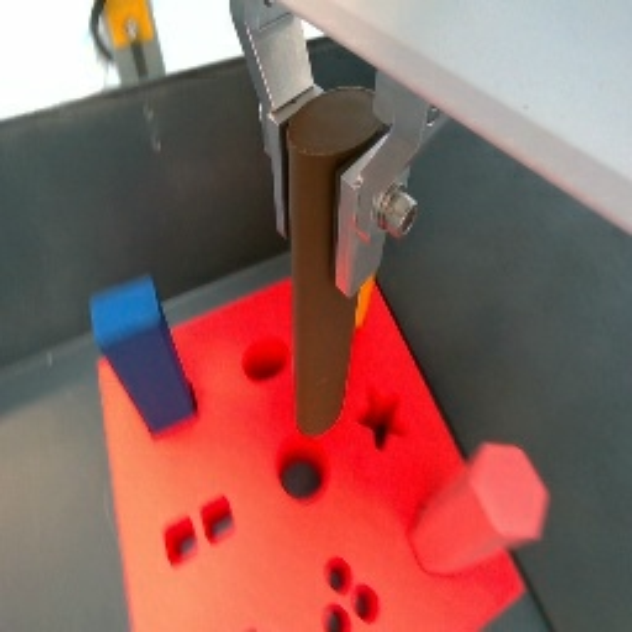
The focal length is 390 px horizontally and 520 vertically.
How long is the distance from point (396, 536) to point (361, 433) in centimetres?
5.7

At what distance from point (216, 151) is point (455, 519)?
10.80 inches

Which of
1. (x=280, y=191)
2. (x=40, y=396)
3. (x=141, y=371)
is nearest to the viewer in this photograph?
(x=280, y=191)

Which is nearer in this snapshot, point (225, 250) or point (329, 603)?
point (329, 603)

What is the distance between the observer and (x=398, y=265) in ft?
1.26

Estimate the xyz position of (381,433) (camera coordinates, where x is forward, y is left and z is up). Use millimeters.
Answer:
(324, -61, -74)

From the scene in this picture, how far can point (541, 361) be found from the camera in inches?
11.58

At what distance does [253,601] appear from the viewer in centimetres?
23.5

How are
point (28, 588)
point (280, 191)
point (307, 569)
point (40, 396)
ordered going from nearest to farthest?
point (280, 191)
point (307, 569)
point (28, 588)
point (40, 396)

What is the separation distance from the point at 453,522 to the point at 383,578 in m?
0.07

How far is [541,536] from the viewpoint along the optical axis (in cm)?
28.5

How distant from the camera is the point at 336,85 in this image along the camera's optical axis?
1.129ft

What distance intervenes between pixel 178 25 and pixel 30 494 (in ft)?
1.25

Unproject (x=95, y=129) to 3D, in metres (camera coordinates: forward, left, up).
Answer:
(0.281, 0.158, 0.103)

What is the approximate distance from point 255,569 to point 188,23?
431 mm

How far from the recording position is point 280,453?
27.9cm

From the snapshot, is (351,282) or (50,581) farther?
(50,581)

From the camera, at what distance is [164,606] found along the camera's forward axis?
23.1 centimetres

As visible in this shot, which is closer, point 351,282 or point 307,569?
point 351,282

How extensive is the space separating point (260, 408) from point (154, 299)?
0.11 meters

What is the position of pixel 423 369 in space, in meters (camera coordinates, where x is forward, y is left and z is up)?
(0.358, -0.106, -0.037)

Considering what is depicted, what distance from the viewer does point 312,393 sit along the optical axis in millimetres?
206

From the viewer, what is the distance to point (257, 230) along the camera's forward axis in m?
0.38
